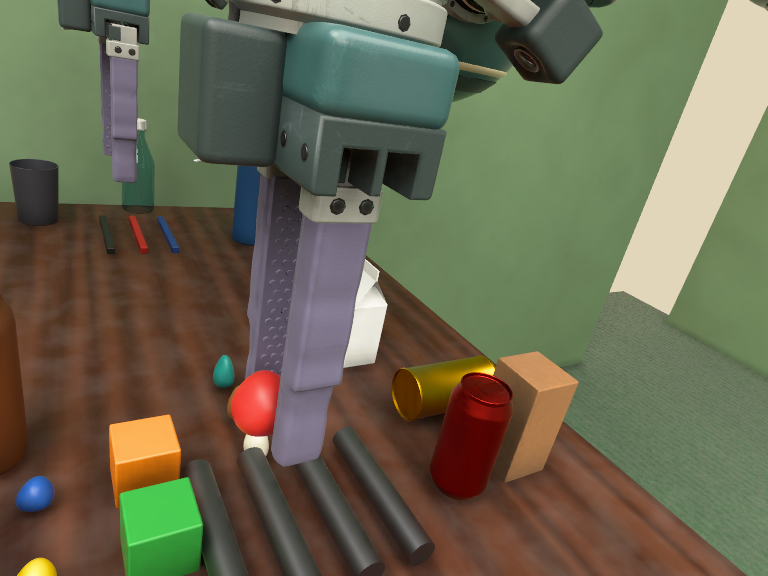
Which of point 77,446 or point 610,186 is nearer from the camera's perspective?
point 77,446

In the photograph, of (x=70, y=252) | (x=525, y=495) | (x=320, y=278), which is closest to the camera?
(x=320, y=278)

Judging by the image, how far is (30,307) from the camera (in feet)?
2.211

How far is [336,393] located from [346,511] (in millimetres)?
202

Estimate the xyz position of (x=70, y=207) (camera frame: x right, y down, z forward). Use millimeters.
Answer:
(-606, -155, 1006)

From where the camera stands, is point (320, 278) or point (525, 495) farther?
point (525, 495)

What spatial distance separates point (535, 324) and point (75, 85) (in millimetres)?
1773

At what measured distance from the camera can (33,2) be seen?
94.2 centimetres

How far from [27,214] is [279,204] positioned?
90.8cm

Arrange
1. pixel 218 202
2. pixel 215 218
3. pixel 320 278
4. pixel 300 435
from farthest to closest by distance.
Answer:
1. pixel 218 202
2. pixel 215 218
3. pixel 300 435
4. pixel 320 278

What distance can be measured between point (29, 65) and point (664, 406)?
8.147 ft

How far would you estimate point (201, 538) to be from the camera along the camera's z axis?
1.258 feet

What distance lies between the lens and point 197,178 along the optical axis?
48.19 inches

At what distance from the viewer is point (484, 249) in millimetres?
1816

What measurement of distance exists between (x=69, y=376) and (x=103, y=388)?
43mm

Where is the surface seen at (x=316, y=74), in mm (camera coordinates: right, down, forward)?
(-16, -50, 122)

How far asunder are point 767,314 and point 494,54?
294.1cm

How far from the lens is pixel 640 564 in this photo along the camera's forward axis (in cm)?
48.6

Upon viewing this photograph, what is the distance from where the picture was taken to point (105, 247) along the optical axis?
87.7 centimetres

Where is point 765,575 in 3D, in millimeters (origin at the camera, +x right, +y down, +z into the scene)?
(1111, 837, 1517)

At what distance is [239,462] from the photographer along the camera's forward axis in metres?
0.482

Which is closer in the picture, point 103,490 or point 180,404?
point 103,490

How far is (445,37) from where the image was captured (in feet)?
1.568
